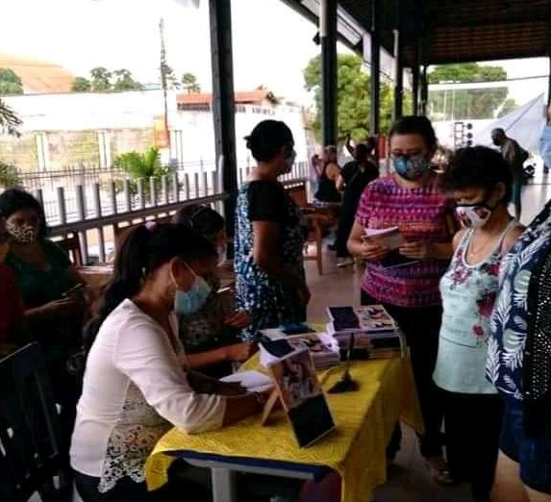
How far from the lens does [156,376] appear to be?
4.49 feet

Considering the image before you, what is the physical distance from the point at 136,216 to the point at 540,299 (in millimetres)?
3070

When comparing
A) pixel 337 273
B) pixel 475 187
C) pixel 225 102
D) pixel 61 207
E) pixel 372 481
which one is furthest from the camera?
pixel 337 273

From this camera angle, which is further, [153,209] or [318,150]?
[318,150]

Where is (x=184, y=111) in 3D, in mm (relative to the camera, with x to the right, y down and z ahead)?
(-3552, -5441, 21475)

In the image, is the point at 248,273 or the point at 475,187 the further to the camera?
the point at 248,273

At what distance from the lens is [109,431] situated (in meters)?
1.47

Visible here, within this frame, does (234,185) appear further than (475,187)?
Yes

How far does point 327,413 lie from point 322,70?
20.4ft

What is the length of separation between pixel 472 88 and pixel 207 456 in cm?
2518

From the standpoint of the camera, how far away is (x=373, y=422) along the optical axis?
1.45m

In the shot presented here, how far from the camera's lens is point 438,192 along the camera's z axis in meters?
2.12

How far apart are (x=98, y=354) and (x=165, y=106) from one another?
16716mm

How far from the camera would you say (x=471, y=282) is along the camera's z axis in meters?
1.73

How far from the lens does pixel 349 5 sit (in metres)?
11.1

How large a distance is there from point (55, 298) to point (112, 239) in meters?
1.18

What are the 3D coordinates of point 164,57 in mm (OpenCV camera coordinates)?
(-3547, -6213, 17644)

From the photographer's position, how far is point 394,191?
2183 mm

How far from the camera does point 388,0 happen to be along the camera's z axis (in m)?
12.8

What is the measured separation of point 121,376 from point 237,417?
12.5 inches

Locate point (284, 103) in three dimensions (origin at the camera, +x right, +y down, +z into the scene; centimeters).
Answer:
(45, -772, 2886)

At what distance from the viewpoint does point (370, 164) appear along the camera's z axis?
5808mm

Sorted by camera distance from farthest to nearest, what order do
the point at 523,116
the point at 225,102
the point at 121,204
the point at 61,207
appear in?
1. the point at 523,116
2. the point at 225,102
3. the point at 121,204
4. the point at 61,207
